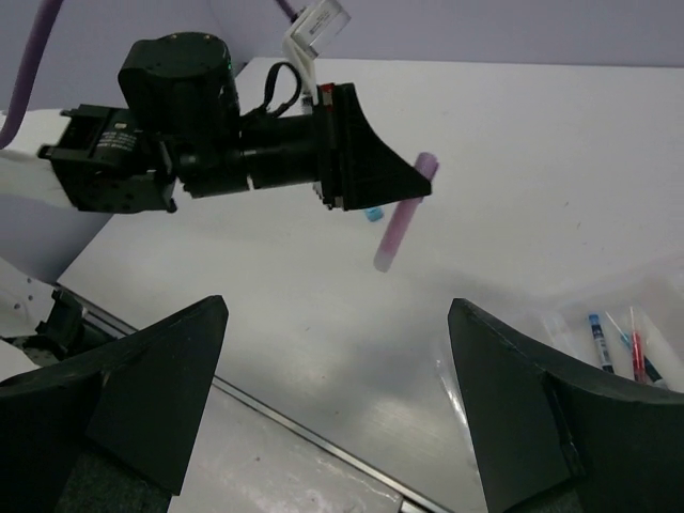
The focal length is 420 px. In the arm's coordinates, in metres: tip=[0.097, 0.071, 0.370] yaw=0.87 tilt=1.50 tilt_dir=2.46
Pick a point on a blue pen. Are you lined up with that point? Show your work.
Blue pen: at (596, 331)
Where the gripper would land if it went straight down: (458, 467)
Error right in the picture ≈ 0.166 m
Error up in the picture ≈ 0.123 m
Picture right, in the arm's axes = (cos(yaw), sin(yaw)) = (cos(0.87), sin(0.87)) = (0.645, 0.764)
Picture up, in the arm's axes = (-sin(yaw), cos(yaw)) = (-0.764, 0.645)
Move = error right * picture right + error up * picture up = 0.166 * (0.645, 0.764) + 0.123 * (-0.764, 0.645) = (0.013, 0.206) m
Target = tip + move = (0.097, 0.071) + (0.013, 0.206) = (0.110, 0.277) m
Distance to move = sqrt(0.013^2 + 0.206^2) = 0.206 m
Lined up (within 0.02 m)? 0.206 >= 0.02, so no
